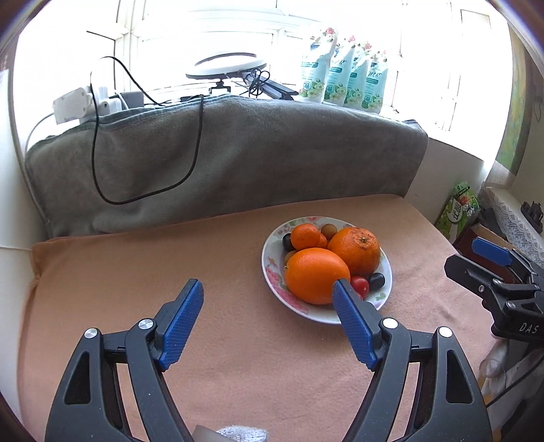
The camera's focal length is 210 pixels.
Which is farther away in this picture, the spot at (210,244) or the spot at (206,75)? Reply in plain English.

I'd go with the spot at (206,75).

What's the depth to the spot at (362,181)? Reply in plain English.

Its depth is about 40.1 centimetres.

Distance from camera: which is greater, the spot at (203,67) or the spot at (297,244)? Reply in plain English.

That's the spot at (203,67).

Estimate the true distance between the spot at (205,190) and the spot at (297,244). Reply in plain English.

It's about 14.8 centimetres.

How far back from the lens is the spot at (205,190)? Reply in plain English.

Maybe 28.6 centimetres.

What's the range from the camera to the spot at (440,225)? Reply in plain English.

It's about 63.8 centimetres away.

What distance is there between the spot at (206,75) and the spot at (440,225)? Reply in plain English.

Approximately 96.2 centimetres.

